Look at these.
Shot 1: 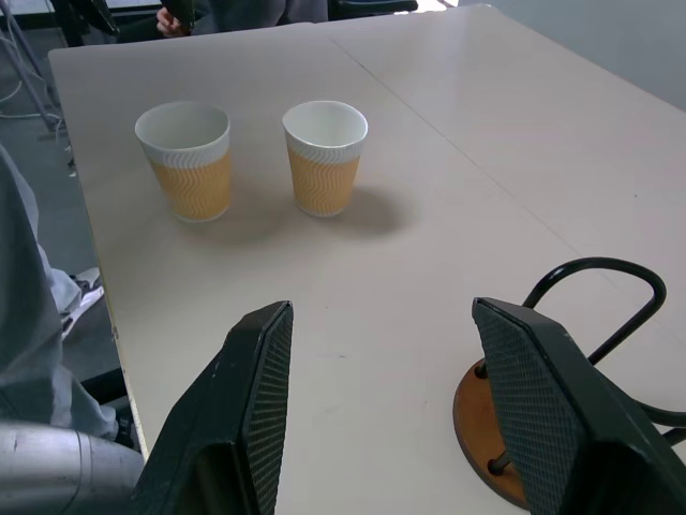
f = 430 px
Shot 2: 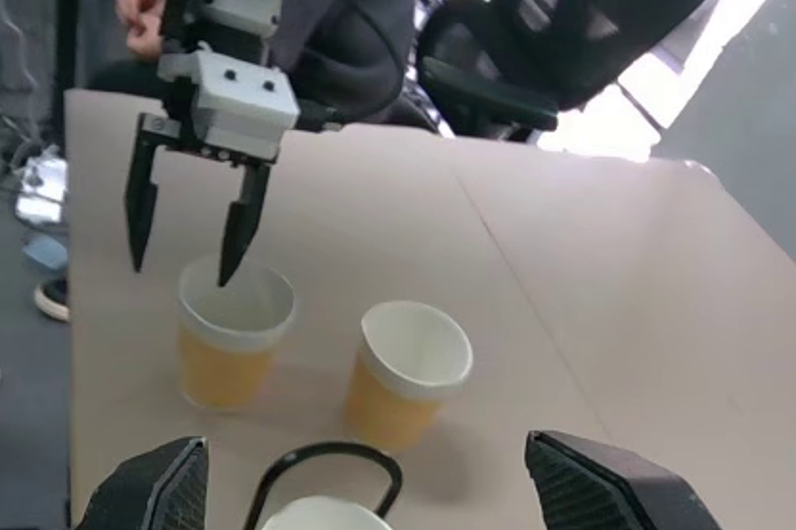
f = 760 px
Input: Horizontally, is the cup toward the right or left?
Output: left
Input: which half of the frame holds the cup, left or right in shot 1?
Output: left
